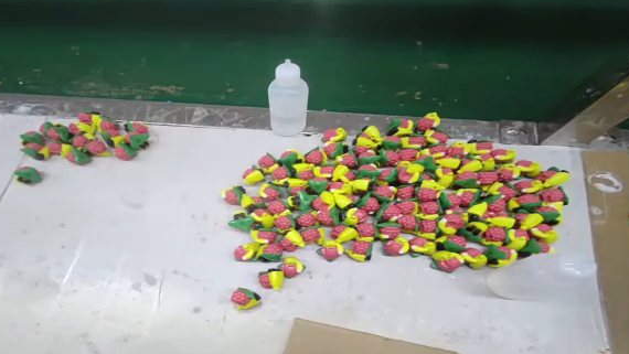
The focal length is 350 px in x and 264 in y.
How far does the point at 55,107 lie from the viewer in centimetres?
39.5

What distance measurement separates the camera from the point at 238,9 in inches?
20.07

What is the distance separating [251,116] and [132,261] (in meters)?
0.232

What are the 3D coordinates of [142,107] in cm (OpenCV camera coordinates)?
(-19.3, -9.8, 39.9)

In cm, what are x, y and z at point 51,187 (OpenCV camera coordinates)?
(-26.6, 1.2, 32.9)

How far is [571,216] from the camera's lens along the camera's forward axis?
0.328 m

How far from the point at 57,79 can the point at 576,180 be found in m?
0.576

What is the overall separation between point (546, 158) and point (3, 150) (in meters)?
0.548

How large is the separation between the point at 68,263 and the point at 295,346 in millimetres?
227

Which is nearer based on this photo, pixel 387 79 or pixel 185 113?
pixel 185 113

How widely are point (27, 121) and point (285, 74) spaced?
0.300 meters

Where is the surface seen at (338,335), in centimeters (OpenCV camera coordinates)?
(2.0, 16.1, 24.0)

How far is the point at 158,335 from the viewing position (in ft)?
0.781

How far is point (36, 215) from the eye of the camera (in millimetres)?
307

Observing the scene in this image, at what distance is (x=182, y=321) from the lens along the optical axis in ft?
0.810

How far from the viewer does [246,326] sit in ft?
0.805

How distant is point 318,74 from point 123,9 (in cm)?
30.0

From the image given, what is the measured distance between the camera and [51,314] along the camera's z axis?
24.5 cm

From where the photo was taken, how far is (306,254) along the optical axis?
290mm
